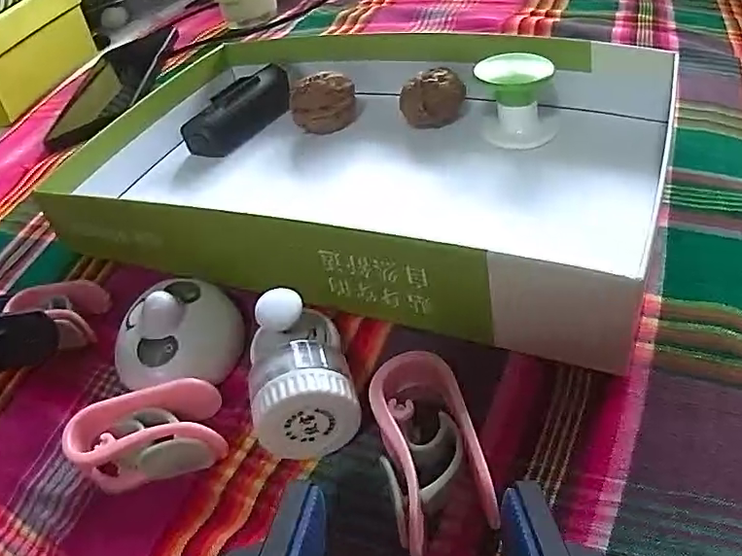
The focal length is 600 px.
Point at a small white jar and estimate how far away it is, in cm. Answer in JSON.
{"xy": [305, 393], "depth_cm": 13.9}
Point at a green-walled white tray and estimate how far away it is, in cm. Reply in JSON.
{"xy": [568, 291], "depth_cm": 13.8}
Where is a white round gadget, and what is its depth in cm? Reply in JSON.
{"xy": [179, 339], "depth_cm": 17.1}
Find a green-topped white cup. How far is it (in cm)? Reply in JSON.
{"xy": [516, 96], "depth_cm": 21.9}
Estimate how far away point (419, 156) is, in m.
0.24
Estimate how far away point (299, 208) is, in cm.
23.0
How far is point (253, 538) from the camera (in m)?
0.14
